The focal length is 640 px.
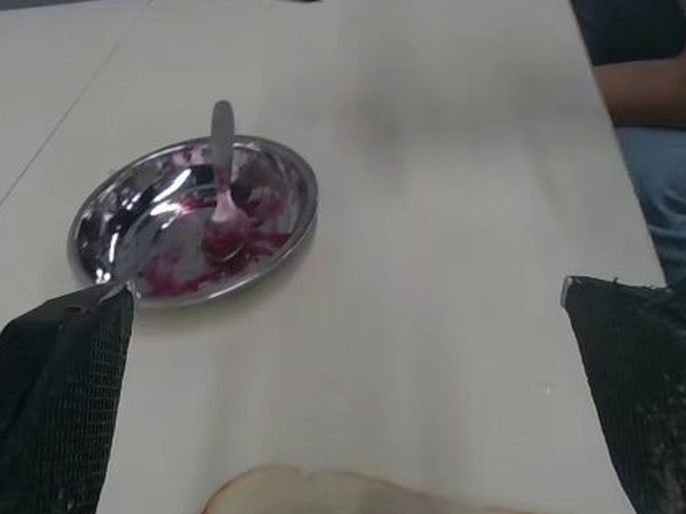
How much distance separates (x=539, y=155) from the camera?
37.5 centimetres

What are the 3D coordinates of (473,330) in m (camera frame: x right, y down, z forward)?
(0.058, 0.033, 0.291)

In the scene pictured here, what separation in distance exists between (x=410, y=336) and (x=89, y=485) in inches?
8.81

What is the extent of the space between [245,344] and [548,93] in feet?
0.860

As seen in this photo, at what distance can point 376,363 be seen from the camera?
284 millimetres

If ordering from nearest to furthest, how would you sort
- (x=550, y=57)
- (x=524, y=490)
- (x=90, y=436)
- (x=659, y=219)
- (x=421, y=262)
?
1. (x=90, y=436)
2. (x=524, y=490)
3. (x=421, y=262)
4. (x=550, y=57)
5. (x=659, y=219)

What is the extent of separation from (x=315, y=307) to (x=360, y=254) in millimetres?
41

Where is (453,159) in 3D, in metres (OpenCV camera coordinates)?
(0.065, -0.058, 0.382)

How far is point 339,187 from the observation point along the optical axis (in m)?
0.374

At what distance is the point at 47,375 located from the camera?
0.219 feet

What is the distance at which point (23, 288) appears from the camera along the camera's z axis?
346 millimetres

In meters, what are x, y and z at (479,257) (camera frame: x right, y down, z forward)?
(0.067, 0.001, 0.322)

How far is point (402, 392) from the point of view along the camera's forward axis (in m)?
0.271

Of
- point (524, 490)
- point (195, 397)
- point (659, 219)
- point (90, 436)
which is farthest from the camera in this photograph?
point (659, 219)

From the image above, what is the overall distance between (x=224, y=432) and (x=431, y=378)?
0.299 ft

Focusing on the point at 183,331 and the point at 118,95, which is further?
the point at 118,95

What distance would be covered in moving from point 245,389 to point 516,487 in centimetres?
11.9

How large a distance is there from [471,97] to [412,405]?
239mm

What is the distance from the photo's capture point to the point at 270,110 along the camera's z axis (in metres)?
0.444

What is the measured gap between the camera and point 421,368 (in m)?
0.279

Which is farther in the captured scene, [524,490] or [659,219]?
[659,219]

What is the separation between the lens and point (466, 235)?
0.335 meters
